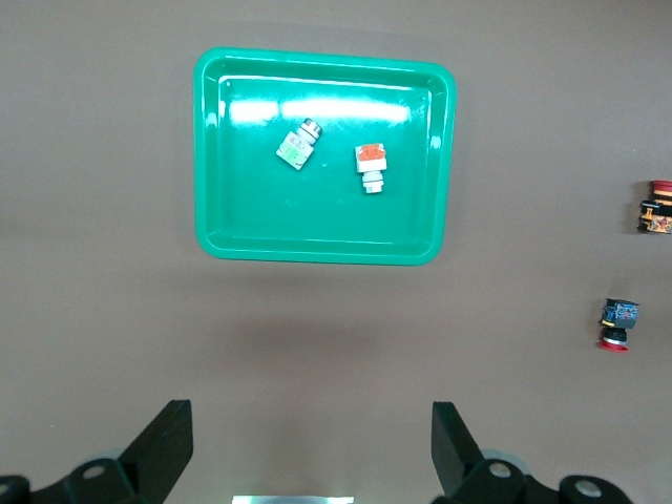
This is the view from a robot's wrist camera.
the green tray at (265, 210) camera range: 0.56 metres
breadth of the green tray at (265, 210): 0.33 metres
